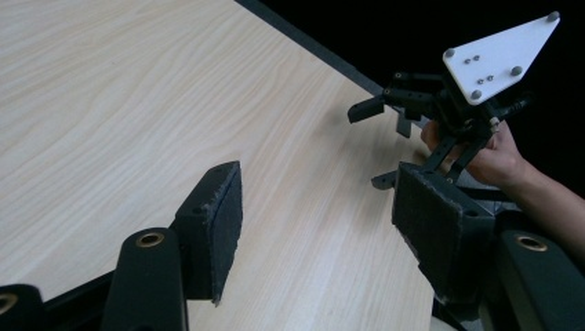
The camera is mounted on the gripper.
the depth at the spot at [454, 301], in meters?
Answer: Approx. 0.071 meters.
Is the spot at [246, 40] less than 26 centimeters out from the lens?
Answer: No.
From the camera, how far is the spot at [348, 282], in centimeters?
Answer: Approx. 26.3 centimeters.
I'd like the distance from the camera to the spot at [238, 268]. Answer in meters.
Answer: Approx. 0.233 meters.
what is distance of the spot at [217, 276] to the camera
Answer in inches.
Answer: Approx. 2.9 inches.
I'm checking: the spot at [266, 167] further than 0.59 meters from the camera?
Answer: No.
